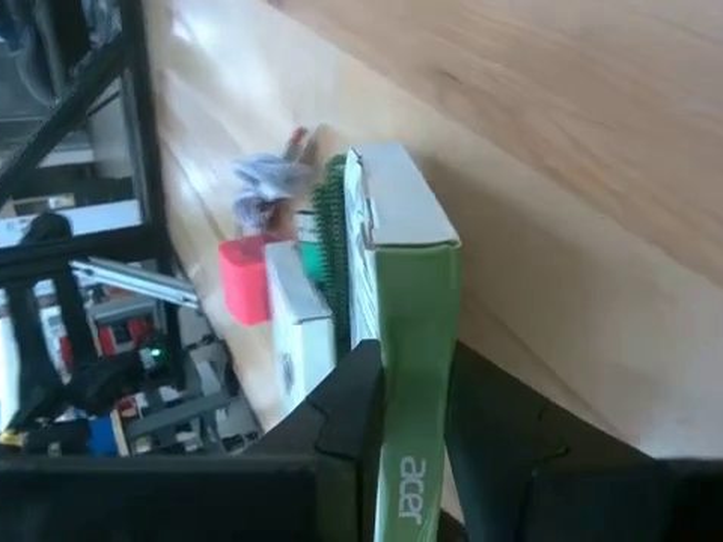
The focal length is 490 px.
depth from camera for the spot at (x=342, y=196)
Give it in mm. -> approximately 166 millimetres
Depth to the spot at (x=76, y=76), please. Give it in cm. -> approximately 45.6 centimetres
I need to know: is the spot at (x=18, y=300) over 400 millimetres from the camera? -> yes
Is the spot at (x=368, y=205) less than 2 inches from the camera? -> no
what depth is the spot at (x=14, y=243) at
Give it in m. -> approximately 0.517 metres
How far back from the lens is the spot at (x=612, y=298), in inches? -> approximately 4.3 inches
